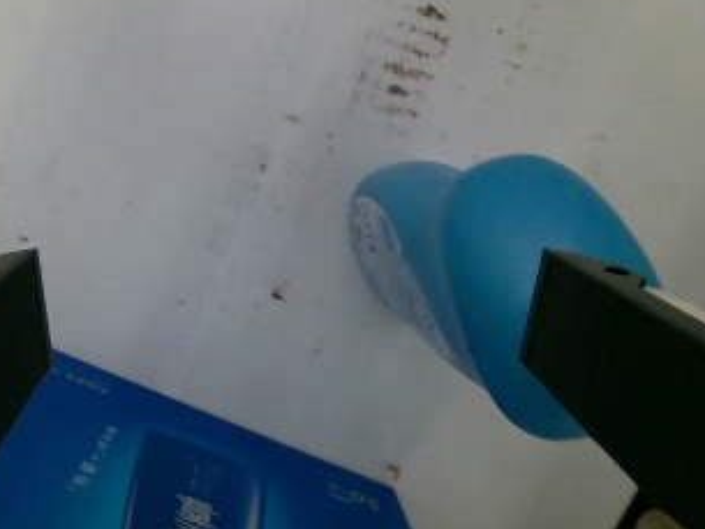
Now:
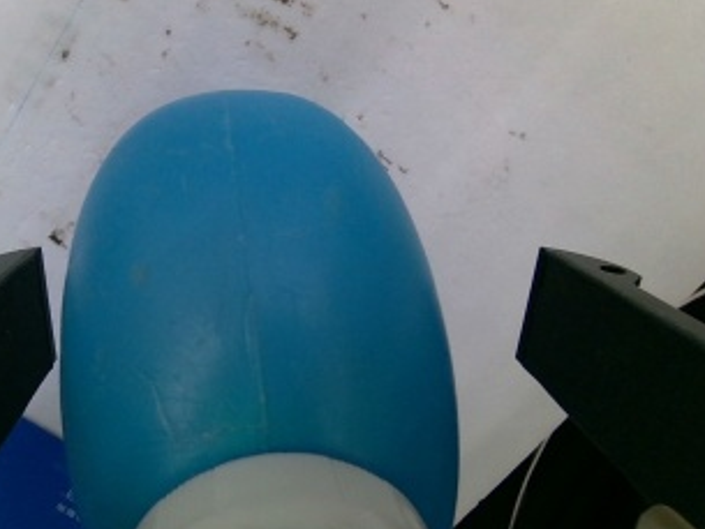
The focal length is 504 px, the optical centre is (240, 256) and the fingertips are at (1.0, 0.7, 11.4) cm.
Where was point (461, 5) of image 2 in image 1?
[528, 63]
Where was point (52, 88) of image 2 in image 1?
[258, 191]
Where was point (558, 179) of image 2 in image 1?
[640, 160]
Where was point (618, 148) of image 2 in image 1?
[681, 126]
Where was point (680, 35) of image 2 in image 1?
[701, 36]
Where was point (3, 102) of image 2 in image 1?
[226, 209]
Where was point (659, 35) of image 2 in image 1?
[684, 41]
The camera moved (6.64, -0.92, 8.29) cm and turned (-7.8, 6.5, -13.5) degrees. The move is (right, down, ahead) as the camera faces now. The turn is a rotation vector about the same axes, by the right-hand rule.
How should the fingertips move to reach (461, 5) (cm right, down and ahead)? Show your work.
Match in image 1: (528, 63)
Lens distortion: small
Without the rotation = (528, 63) rotated by (7.8, -6.5, 13.5) degrees = (513, 63)
Parallax in y = 63 - 5 = 58 px
Pixels from centre = 63 - 256 = -193 px
Depth = (focal length * move down - pixels from centre * move ahead) / parallax = (504 * (-0.92) - (-193) * 8.29) / 58 = (-463.68 - (-1599.97)) / 58 = 1136.29 / 58 = 19.6 cm
Right of the camera = (x - centre x) * depth / focal length = (461 - 240) * 19.6 / 504 = 8.6 cm
Down from the camera = (y - centre y) * depth / focal length = (5 - 256) * 19.6 / 504 = -9.8 cm
Offset = (right, down, depth) - fingertips = (8.6, -9.8, 19.6) - (1.0, 0.7, 11.4) = (7.6, -10.5, 8.2) cm
Would closing now pinch that exact spot? no
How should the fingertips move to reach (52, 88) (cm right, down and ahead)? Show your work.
Match in image 1: (258, 191)
Lens distortion: small
Without the rotation = (258, 191) rotated by (7.8, -6.5, 13.5) degrees = (224, 119)
Parallax in x = 224 - 52 = 172 px
Pixels from centre = 224 - 240 = -16 px
Depth = (focal length * move right - pixels from centre * move ahead) / parallax = (504 * 6.64 - (-16) * 8.29) / 172 = (3346.56 - (-132.64)) / 172 = 3479.2 / 172 = 20.2 cm
Right of the camera = (x - centre x) * depth / focal length = (52 - 240) * 20.2 / 504 = -7.5 cm
Down from the camera = (y - centre y) * depth / focal length = (88 - 256) * 20.2 / 504 = -6.7 cm
Offset = (right, down, depth) - fingertips = (-7.5, -6.7, 20.2) - (1.0, 0.7, 11.4) = (-8.5, -7.4, 8.8) cm
Would closing now pinch that exact spot? no
